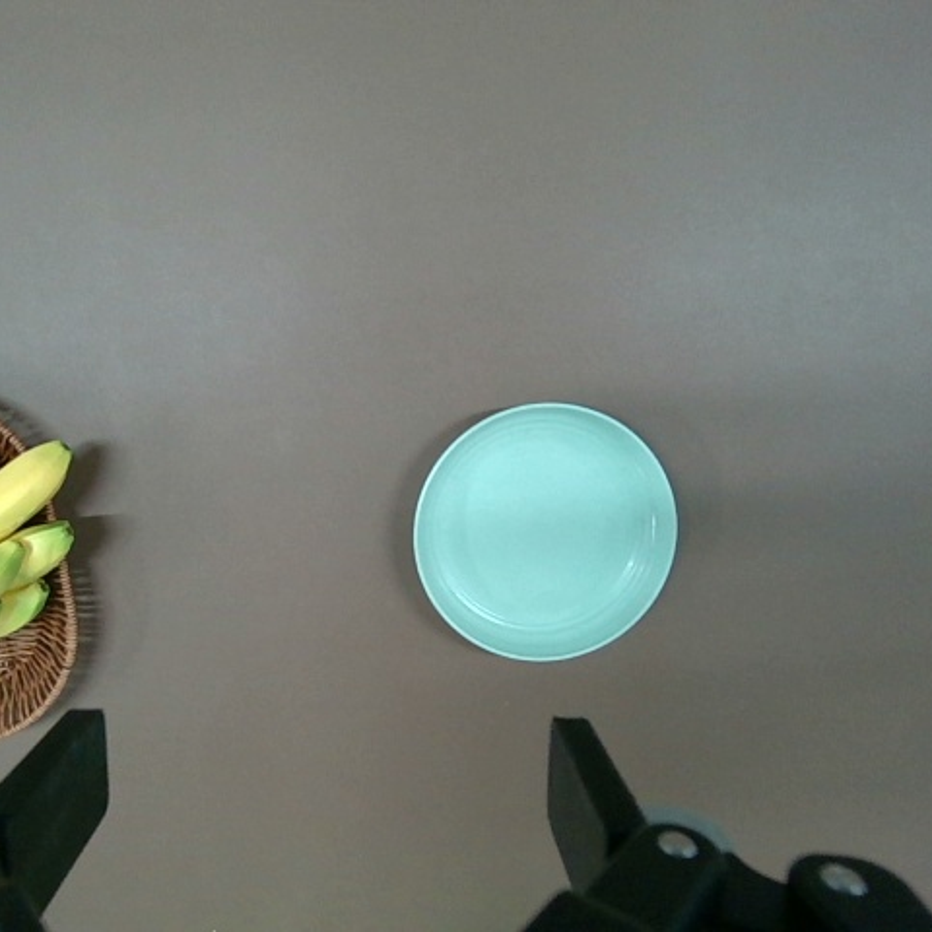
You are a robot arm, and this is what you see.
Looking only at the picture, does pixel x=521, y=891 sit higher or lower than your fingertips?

Lower.

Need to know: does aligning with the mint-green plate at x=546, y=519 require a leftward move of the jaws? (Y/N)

N.

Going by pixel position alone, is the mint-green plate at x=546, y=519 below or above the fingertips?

Above.

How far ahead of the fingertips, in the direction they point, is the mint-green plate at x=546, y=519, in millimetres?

About 420 mm.

